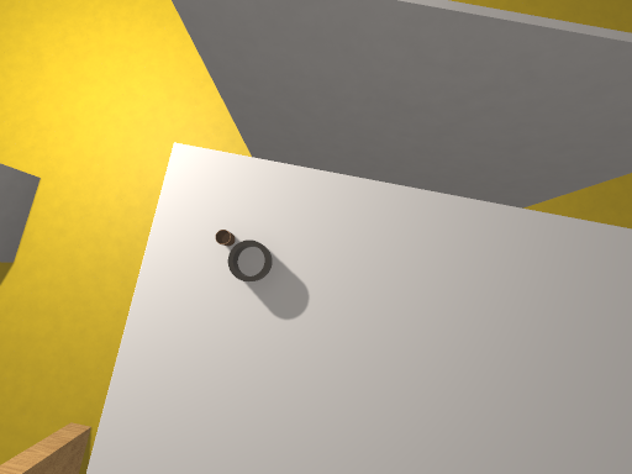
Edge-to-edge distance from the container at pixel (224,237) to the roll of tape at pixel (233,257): 0.6 in
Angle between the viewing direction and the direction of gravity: 7°
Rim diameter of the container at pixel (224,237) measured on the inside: 1.4 in
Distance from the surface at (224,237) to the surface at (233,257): 3.0 in
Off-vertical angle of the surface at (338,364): 90°
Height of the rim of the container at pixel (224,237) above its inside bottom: 1.9 in
